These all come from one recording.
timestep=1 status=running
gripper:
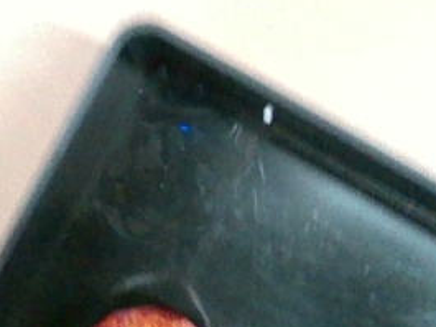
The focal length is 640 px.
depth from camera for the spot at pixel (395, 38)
roughly 33 centimetres
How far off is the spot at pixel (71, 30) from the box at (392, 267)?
roughly 21 centimetres
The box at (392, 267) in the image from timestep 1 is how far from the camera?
roughly 34 centimetres
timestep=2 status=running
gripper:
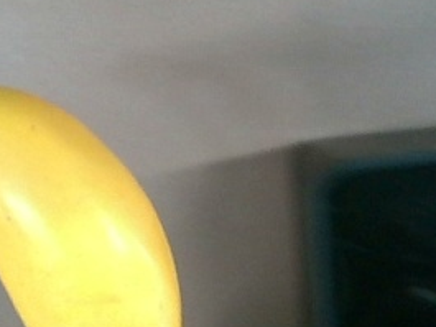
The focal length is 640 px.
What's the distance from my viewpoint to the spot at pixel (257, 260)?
roughly 35 centimetres
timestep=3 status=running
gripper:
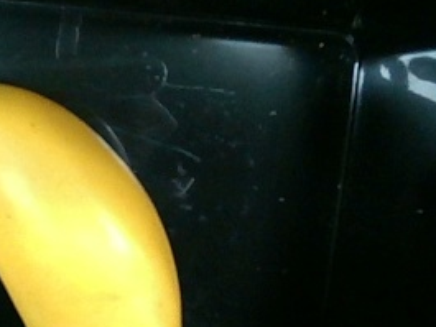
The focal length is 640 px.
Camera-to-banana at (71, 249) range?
roughly 12 centimetres
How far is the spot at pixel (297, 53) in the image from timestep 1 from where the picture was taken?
roughly 33 centimetres
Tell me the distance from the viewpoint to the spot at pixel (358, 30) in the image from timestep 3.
roughly 21 centimetres
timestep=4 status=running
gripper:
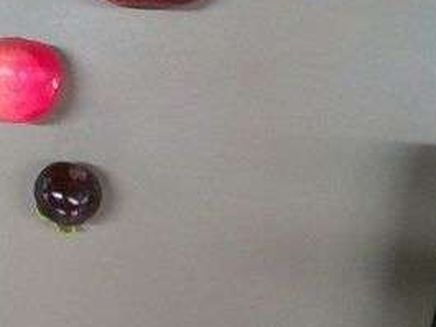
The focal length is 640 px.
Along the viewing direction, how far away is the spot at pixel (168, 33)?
roughly 58 centimetres
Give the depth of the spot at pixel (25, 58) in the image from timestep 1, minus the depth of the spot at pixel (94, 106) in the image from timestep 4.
-26 centimetres
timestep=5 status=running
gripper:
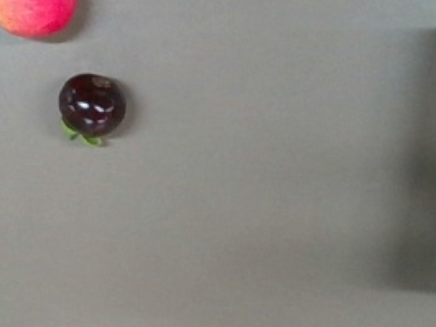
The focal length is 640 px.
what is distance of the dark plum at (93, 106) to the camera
roughly 56 centimetres
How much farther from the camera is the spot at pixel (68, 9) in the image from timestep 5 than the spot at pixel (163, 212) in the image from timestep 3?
34 centimetres
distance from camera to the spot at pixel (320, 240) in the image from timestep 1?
roughly 34 centimetres
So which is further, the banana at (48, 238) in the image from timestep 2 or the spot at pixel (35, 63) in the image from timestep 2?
the spot at pixel (35, 63) in the image from timestep 2
